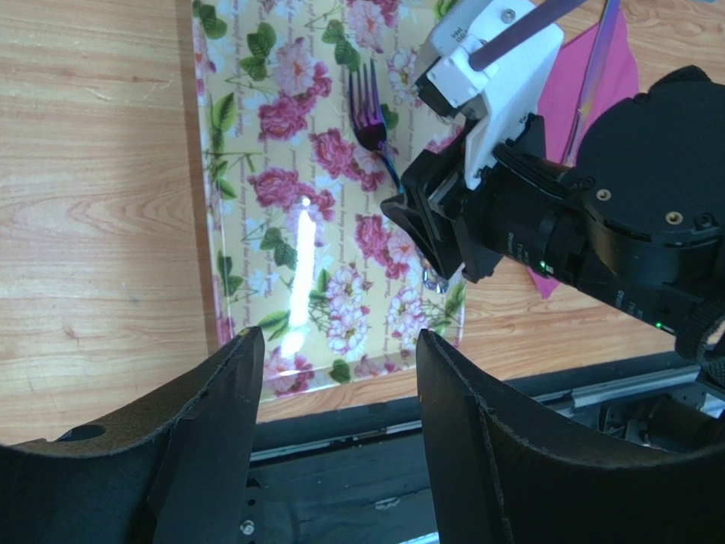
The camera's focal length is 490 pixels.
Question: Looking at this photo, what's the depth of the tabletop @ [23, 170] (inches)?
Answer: 11.1 in

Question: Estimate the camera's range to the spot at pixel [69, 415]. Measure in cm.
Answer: 32.4 cm

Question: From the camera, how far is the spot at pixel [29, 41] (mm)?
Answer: 270 mm

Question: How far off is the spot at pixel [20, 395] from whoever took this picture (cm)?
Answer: 30.7 cm

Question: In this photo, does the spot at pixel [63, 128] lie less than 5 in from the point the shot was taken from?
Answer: nope

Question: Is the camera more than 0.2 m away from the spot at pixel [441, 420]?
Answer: nope

